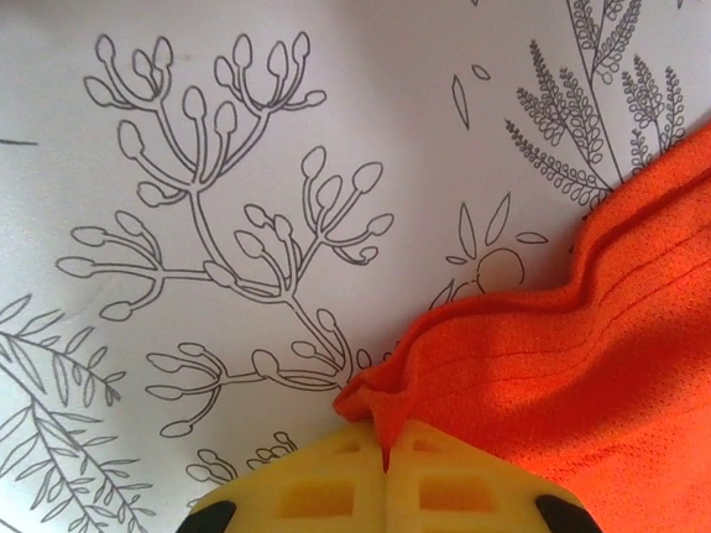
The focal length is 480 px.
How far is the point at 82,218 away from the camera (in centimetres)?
7.6

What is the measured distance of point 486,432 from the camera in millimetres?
96

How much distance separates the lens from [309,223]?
83 millimetres

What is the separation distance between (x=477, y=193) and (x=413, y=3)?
0.034 metres

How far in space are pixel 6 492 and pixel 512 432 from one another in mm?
92

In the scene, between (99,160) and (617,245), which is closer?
(99,160)

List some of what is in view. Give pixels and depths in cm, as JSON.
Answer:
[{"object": "orange cloth", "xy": [569, 366], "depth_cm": 9.7}]

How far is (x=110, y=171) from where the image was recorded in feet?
0.247

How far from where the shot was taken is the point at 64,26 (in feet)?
0.230

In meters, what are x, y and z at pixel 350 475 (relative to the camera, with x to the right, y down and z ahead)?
(-0.001, 0.031, 0.071)

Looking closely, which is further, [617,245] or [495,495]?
[617,245]

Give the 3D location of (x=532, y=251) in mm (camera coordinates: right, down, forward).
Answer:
(35, -3, 94)

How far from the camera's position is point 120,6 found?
0.232 ft

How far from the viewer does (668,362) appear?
3.89 inches

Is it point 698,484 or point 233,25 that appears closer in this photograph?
point 233,25

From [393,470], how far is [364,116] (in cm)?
5.7

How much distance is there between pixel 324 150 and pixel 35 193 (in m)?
0.045

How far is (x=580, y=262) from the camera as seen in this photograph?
0.309 ft
